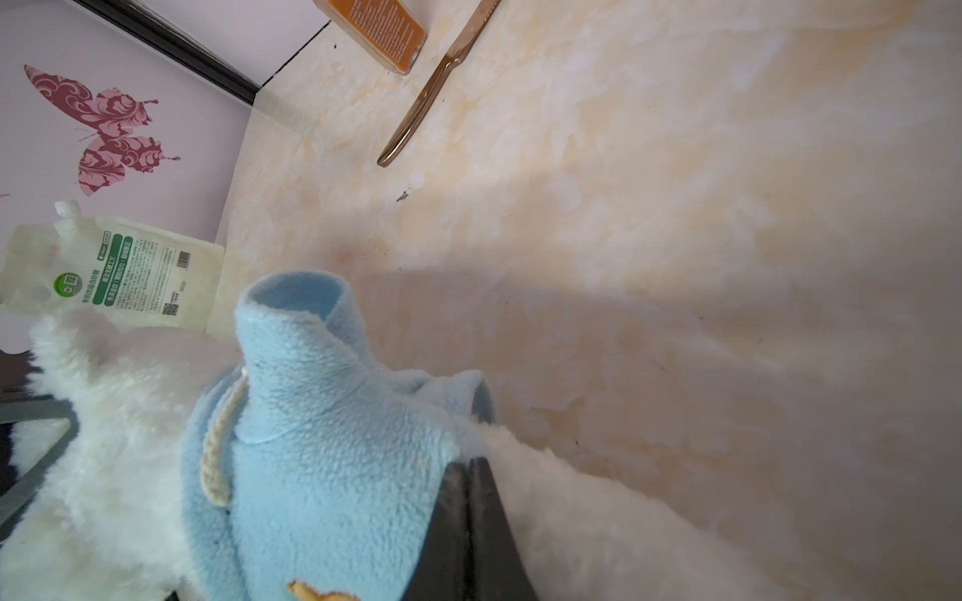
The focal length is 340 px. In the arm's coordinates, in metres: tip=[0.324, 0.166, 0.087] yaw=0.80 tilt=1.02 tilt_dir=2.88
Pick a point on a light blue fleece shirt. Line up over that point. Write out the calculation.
Light blue fleece shirt: pixel (345, 439)
Going straight down, the gripper lands at: (463, 477)
Gap right in the image ≈ -0.018 m
Gap up in the image ≈ 0.009 m
Image right, in the arm's axes = (cos(yaw), sin(yaw)) = (cos(0.80), sin(0.80)) = (0.697, 0.717)
Image up, in the arm's axes = (-sin(yaw), cos(yaw)) = (-0.717, 0.697)
Move = gap right · image right + gap up · image up = -0.018 · (0.697, 0.717) + 0.009 · (-0.717, 0.697) = (-0.019, -0.007) m
New position = tip + move = (0.324, 0.166) + (-0.019, -0.007) = (0.305, 0.159) m
Length of the move = √((-0.019)² + (-0.007)²) = 0.02025 m
Lined up before moving (within 0.02 m)? 0.02025 ≥ 0.02, so no
